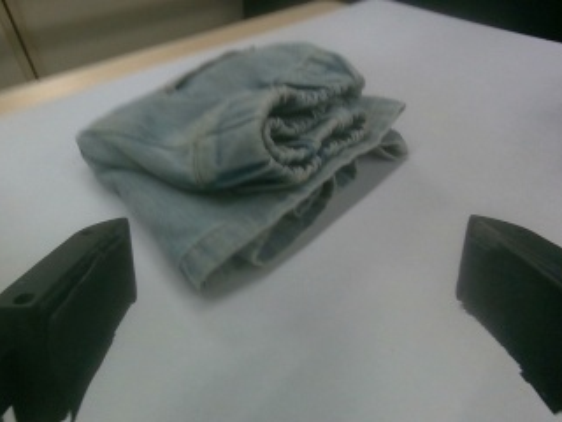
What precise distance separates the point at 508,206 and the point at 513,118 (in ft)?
0.407

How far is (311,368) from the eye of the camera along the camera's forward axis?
173 mm

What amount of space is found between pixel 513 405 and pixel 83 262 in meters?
0.179

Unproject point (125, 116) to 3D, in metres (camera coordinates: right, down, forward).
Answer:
(-0.102, -0.062, 0.244)

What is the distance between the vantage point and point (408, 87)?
380 mm

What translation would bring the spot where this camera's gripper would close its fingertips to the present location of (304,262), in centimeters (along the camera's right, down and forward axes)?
(1.0, 2.2, 10.3)

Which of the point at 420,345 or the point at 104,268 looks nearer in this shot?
the point at 104,268

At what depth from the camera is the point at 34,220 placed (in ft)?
0.770

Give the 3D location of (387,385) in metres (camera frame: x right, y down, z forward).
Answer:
(0.046, 0.076, 0.168)

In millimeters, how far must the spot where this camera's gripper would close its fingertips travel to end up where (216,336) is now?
93

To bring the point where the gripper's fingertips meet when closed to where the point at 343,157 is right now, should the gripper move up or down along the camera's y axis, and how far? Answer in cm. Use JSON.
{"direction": "up", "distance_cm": 4.0}

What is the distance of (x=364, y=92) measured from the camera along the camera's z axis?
37.1 centimetres

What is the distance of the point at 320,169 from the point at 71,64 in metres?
1.450

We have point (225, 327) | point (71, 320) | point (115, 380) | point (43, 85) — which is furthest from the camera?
point (43, 85)

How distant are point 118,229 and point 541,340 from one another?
0.291 feet

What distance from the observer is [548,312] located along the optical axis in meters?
0.071

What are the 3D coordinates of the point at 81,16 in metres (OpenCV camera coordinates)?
(-0.696, -0.677, 1.281)

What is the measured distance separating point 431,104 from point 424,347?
0.247m

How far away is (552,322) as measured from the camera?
0.232 ft

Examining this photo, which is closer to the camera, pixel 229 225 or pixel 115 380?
pixel 115 380

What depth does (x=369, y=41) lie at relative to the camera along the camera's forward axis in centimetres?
46.5

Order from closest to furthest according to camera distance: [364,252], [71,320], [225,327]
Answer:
1. [71,320]
2. [225,327]
3. [364,252]

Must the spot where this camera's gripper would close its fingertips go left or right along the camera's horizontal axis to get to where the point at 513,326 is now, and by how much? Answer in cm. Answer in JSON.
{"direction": "right", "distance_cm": 4.4}

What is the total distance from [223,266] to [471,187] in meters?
0.180

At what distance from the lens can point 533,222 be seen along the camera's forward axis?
0.247 meters

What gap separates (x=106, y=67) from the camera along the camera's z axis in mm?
447

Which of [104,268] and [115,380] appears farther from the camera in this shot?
[115,380]
